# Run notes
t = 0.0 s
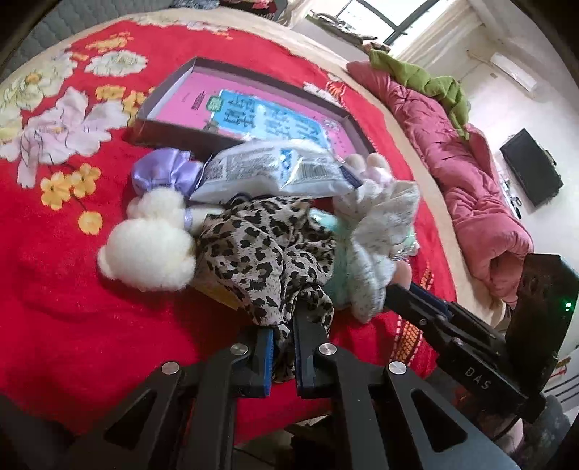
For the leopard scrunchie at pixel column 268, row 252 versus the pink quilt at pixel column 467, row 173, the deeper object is the pink quilt.
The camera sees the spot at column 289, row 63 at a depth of 42 centimetres.
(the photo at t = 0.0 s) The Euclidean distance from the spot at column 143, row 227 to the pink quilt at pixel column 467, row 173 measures 91 centimetres.
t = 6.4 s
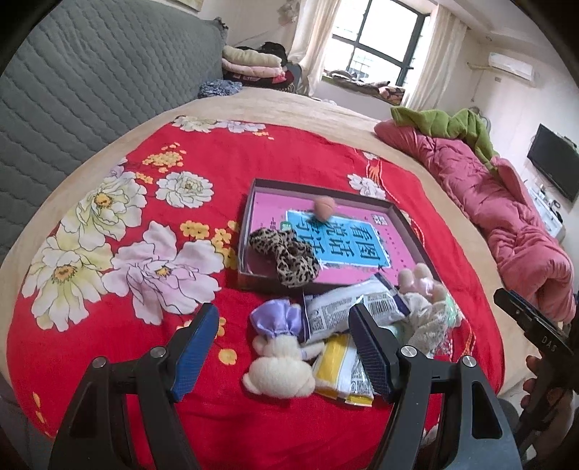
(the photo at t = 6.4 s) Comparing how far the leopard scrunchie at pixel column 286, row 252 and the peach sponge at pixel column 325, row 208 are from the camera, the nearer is the leopard scrunchie.
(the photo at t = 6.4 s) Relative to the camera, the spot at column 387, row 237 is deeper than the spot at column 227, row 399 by 23 centimetres.
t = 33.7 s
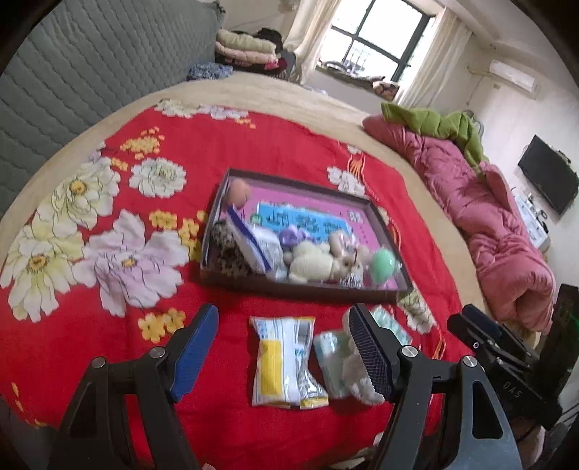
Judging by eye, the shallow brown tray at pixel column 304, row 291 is 26 centimetres from the camera.
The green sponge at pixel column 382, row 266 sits 31 centimetres from the camera.
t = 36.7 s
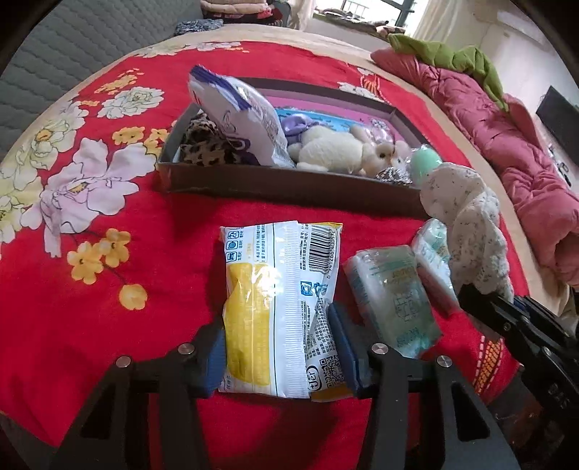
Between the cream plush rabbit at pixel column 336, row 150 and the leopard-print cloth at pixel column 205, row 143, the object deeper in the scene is the cream plush rabbit.
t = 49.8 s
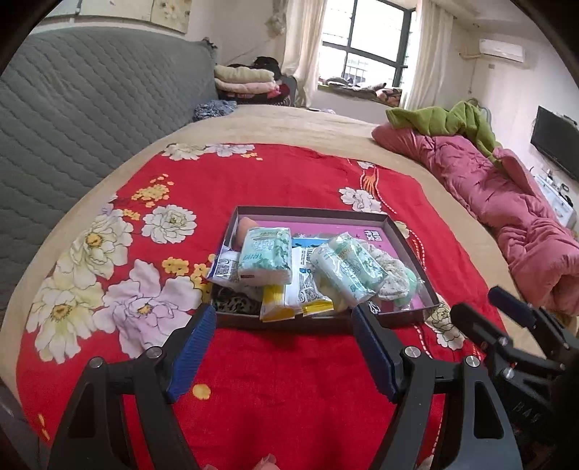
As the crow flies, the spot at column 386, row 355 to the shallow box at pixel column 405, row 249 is 33 centimetres.
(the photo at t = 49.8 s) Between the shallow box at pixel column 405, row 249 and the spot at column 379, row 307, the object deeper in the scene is the shallow box at pixel column 405, row 249.
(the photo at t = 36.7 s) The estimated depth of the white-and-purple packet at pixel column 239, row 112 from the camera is 8 centimetres.
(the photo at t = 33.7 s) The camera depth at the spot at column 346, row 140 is 77 centimetres.
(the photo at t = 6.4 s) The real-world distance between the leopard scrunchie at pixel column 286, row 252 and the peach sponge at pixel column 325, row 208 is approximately 16 centimetres.
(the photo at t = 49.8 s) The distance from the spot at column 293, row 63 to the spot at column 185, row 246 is 259 centimetres.
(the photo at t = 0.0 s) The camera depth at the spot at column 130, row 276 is 9 centimetres.
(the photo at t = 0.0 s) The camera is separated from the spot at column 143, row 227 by 10 centimetres.
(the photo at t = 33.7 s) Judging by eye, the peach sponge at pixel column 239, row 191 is 33 centimetres from the camera.
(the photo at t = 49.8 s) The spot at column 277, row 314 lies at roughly 22 centimetres from the camera.
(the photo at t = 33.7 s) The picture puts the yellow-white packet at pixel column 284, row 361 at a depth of 20 centimetres.
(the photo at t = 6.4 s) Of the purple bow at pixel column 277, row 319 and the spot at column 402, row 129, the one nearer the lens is the purple bow at pixel column 277, row 319.
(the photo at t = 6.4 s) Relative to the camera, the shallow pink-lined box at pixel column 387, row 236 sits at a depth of 39 centimetres.
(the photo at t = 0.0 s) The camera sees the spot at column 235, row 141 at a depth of 16 centimetres.
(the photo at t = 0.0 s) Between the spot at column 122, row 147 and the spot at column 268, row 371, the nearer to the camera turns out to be the spot at column 268, row 371.
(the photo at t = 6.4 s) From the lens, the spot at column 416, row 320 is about 20 centimetres away.
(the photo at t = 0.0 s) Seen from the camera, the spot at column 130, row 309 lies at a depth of 10 centimetres.
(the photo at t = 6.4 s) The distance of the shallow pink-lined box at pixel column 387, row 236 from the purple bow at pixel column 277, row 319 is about 29 centimetres.
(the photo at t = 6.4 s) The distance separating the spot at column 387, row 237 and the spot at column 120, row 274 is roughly 43 centimetres.
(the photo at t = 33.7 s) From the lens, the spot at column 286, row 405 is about 18 centimetres away.
